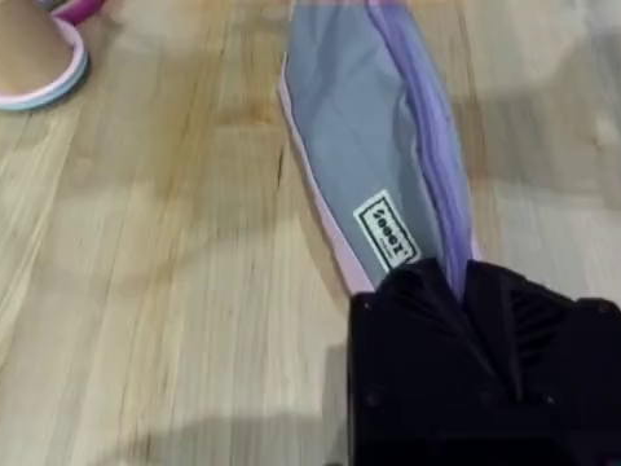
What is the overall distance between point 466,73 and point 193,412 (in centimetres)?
28.4

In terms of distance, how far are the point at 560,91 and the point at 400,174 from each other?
0.195 meters

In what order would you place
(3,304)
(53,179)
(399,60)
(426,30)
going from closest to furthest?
(399,60), (3,304), (53,179), (426,30)

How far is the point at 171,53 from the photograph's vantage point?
350mm

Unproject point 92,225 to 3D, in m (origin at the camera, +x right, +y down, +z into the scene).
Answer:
(-0.130, -0.004, 0.290)

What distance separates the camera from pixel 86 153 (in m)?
0.314

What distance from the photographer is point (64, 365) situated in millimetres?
254

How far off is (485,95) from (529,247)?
0.387 feet

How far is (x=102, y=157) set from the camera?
31.2cm

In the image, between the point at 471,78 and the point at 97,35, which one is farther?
the point at 97,35

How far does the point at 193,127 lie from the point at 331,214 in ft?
0.465

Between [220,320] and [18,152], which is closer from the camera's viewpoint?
[220,320]

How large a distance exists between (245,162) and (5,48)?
0.154m

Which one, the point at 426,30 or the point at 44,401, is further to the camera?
the point at 426,30

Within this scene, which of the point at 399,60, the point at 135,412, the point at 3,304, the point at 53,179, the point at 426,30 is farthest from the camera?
the point at 426,30

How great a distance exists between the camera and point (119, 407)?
243 mm

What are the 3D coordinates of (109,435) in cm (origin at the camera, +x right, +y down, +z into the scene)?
(-9.9, 10.0, 23.8)

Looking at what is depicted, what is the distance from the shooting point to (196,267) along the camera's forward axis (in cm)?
27.6

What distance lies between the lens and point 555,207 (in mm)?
285

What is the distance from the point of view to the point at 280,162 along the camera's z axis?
1.002 ft

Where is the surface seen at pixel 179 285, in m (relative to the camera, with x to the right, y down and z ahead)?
(-0.074, 0.030, 0.271)

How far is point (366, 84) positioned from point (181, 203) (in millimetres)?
139

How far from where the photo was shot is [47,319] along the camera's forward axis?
0.871ft
